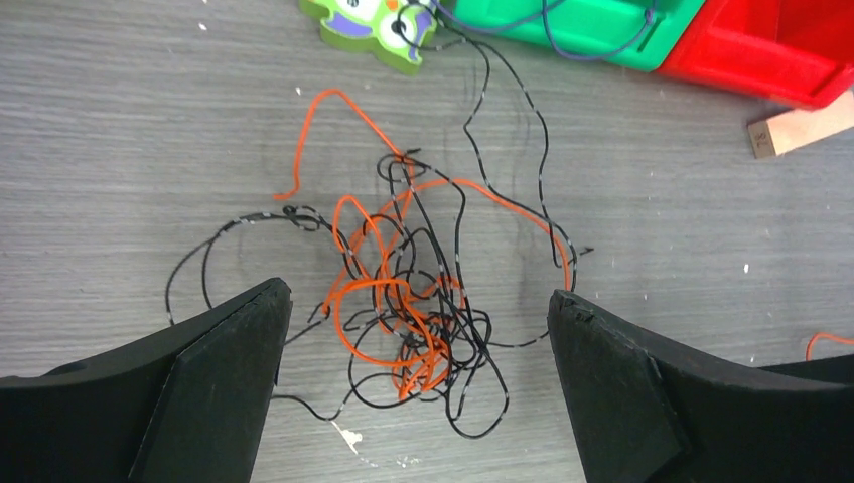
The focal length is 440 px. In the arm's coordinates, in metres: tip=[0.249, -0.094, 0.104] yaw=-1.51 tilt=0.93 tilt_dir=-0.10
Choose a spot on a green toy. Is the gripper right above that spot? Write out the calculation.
Green toy: pixel (378, 24)
Spot straight below the gripper: (385, 283)
Offset right in the image ≈ -0.007 m
Offset up in the image ≈ 0.132 m
Image right, in the arm's axes = (cos(yaw), sin(yaw)) = (cos(-1.51), sin(-1.51)) = (0.061, -0.998)
Image up, in the arm's axes = (-sin(yaw), cos(yaw)) = (0.998, 0.061)
Move = offset right * image right + offset up * image up = -0.007 * (0.061, -0.998) + 0.132 * (0.998, 0.061) = (0.131, 0.015) m
New position = tip + move = (0.249, -0.094) + (0.131, 0.015) = (0.380, -0.079) m
Length of the move = sqrt(0.131^2 + 0.015^2) = 0.132 m
Lined up (within 0.02 m)? 0.132 >= 0.02, so no
